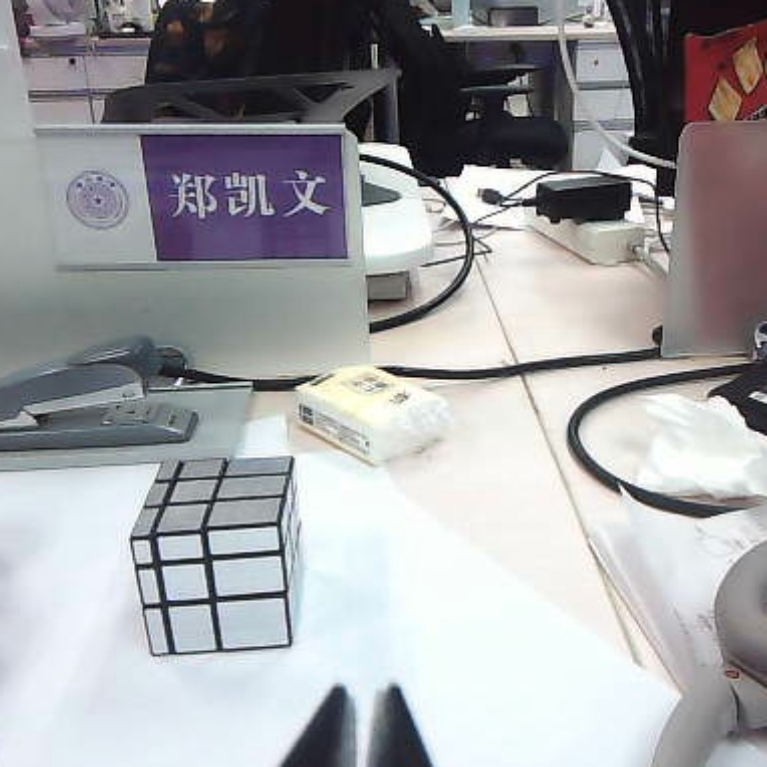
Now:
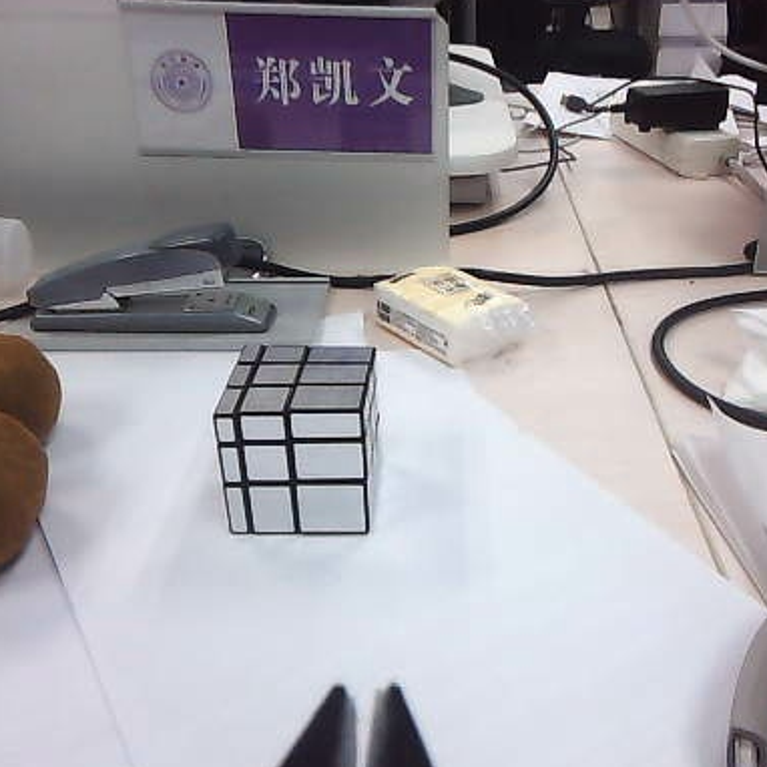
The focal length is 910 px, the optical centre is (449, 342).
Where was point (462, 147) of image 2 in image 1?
[380, 246]
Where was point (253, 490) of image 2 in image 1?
[173, 611]
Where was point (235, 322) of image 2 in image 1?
[156, 433]
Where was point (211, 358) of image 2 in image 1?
[132, 472]
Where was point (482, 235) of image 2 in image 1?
[402, 331]
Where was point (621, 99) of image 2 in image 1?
[532, 193]
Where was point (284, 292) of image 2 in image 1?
[205, 398]
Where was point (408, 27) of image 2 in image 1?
[319, 142]
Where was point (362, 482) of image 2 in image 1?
[283, 595]
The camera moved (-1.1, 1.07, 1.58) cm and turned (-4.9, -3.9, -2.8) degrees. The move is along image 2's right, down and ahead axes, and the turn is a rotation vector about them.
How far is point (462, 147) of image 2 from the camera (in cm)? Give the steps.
Same point in image 1: (380, 246)
Lens distortion: small
Without the rotation = (380, 246) rotated by (4.9, 3.9, 2.8) degrees = (448, 165)
Parallax in y = 165 − 147 = 18 px
Pixels from centre = 165 − 342 = -177 px
Depth = (focal length × move down − pixels from centre × move ahead) ÷ parallax = (910 × 1.07 − (-177) × 1.58) ÷ 18 = (973.7 − (-279.66)) ÷ 18 = 1253.36 ÷ 18 = 69.6 cm
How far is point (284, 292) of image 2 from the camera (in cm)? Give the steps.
Same point in image 1: (205, 398)
Lens distortion: small
Without the rotation = (205, 398) rotated by (4.9, 3.9, 2.8) degrees = (270, 310)
Parallax in y = 310 − 292 = 18 px
Pixels from centre = 310 − 342 = -32 px
Depth = (focal length × move down − pixels from centre × move ahead) ÷ parallax = (910 × 1.07 − (-32) × 1.58) ÷ 18 = (973.7 − (-50.56)) ÷ 18 = 1024.26 ÷ 18 = 56.9 cm
